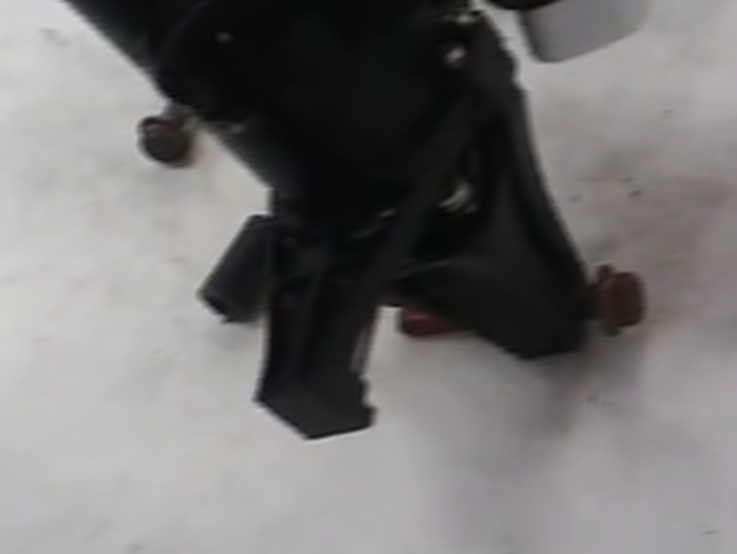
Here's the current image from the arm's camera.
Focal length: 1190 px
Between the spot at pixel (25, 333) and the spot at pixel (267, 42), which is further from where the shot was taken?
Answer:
the spot at pixel (25, 333)
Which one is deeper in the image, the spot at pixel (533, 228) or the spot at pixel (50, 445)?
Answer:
the spot at pixel (50, 445)
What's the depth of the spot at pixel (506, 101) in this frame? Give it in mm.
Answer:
288 mm
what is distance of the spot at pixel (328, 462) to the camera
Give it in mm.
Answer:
354 mm
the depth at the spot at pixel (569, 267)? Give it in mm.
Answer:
331 mm
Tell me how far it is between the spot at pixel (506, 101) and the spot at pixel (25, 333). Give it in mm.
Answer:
213 mm
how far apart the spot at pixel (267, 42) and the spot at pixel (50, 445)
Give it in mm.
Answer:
200 mm
